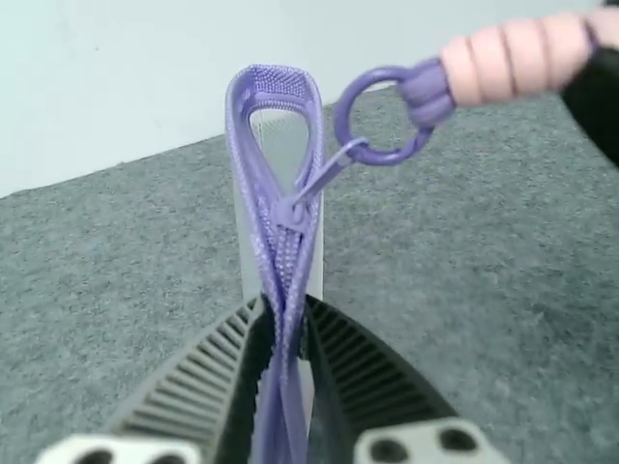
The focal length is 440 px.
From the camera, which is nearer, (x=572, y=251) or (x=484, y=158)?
(x=572, y=251)

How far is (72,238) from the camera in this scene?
412 mm

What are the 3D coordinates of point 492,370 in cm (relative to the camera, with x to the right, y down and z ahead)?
(12.9, 9.6, 30.5)

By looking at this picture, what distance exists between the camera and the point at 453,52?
0.291 ft

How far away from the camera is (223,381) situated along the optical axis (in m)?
0.090

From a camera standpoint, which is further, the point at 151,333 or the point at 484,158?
the point at 484,158

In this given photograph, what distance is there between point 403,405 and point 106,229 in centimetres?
39.6

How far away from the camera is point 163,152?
0.501 meters

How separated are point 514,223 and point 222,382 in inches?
14.73

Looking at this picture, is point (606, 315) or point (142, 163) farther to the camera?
point (142, 163)

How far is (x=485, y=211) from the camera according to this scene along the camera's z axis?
16.27 inches

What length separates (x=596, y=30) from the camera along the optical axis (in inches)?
2.99

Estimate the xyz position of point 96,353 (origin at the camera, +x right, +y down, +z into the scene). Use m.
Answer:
(-0.158, 0.090, 0.328)

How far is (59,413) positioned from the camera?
0.977 ft

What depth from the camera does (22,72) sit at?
394mm

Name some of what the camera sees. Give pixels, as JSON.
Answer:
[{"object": "ring", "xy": [375, 116]}, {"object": "slider", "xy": [290, 210]}, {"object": "zipper band", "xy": [280, 290]}]

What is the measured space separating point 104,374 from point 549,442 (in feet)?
0.988

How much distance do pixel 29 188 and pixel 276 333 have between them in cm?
44.4
